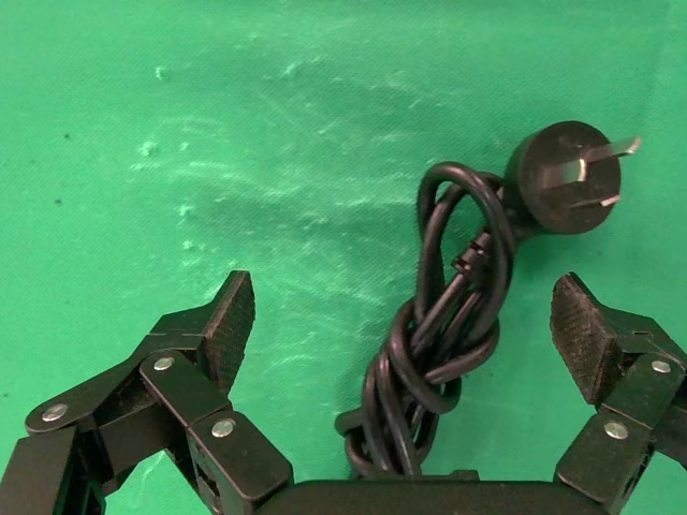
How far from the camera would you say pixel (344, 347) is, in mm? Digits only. 207
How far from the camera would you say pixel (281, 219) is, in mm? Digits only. 200
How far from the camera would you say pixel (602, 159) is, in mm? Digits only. 152
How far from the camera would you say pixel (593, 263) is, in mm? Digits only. 184
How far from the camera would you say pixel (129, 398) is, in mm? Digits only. 107
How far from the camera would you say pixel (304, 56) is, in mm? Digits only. 185
